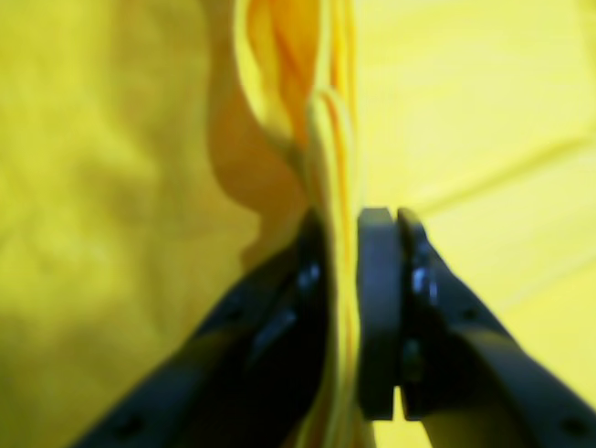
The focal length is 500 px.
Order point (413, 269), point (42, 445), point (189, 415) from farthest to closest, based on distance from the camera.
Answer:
point (42, 445) > point (413, 269) > point (189, 415)

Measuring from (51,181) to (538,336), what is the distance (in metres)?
0.175

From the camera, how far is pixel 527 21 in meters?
0.202

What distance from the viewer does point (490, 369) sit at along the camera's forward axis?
6.6 cm

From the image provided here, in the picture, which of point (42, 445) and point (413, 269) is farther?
point (42, 445)

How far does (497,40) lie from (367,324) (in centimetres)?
15.8

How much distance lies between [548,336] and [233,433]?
0.143 metres

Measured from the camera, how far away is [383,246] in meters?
0.097

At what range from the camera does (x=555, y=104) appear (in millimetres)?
195

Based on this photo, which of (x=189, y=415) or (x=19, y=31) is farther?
(x=19, y=31)

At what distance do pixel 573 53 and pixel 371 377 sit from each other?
0.597 ft

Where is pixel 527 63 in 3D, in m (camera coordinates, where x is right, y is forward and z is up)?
(0.095, 0.198, 0.066)

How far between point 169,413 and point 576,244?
170mm

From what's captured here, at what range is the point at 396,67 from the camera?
0.626 ft

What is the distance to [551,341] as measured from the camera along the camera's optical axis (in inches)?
6.82

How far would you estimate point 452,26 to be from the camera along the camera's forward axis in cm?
19.7

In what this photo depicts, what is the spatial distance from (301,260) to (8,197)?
4.51 inches

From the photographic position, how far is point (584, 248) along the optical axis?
7.09 inches

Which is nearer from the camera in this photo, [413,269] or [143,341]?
[413,269]

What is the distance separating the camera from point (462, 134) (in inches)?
7.42

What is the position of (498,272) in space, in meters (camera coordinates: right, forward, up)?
(0.075, 0.177, -0.018)

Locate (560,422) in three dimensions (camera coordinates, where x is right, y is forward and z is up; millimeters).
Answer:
(33, 57, -25)

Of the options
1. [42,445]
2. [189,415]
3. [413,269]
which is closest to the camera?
[189,415]
